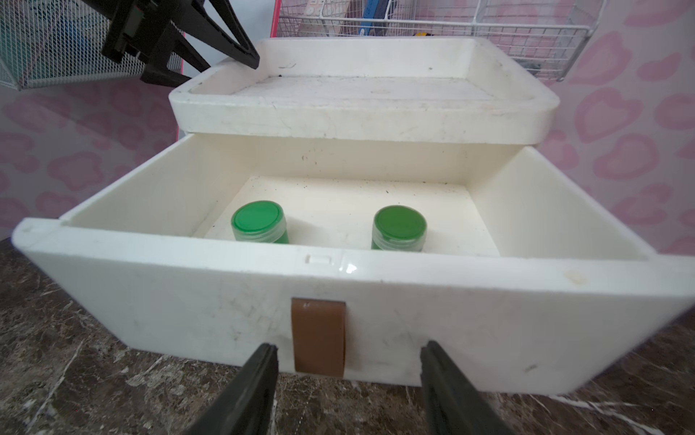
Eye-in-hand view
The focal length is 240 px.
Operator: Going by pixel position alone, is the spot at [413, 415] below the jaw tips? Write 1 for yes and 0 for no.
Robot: 1.
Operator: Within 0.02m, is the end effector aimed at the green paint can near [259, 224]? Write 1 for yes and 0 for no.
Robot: 0
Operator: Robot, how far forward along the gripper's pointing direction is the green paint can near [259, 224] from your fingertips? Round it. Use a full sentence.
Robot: The fingertips would come level with the green paint can near [259, 224] after a forward move of 0.07m.
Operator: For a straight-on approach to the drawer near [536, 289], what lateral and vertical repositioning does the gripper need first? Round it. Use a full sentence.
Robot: To aim the arm at the drawer near [536, 289], jog it 0.06m to the right and 0.03m up.
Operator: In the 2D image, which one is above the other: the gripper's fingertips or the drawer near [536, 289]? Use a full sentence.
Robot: The drawer near [536, 289] appears above the gripper's fingertips in the 2D image.
